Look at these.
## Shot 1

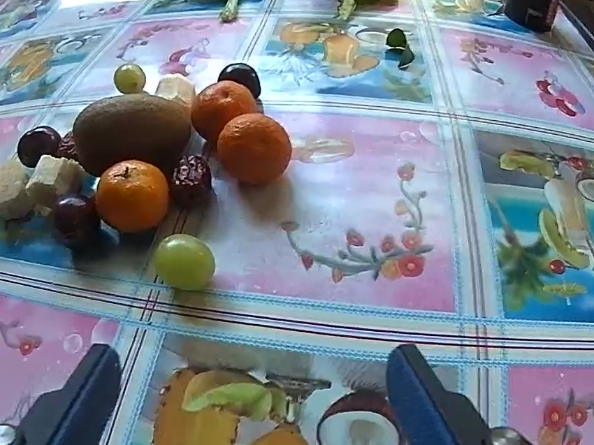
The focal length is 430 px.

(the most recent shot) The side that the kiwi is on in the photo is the left.
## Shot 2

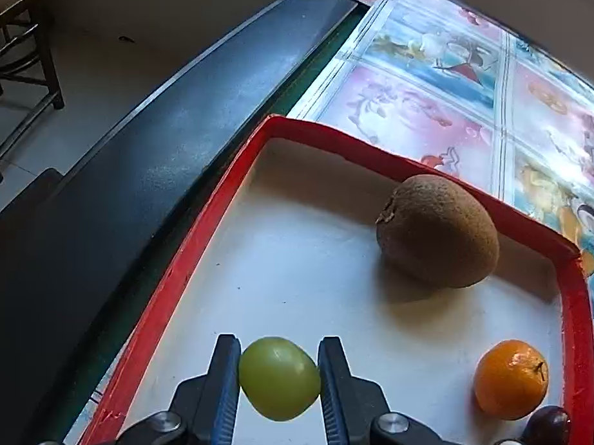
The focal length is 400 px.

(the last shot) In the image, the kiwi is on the right.
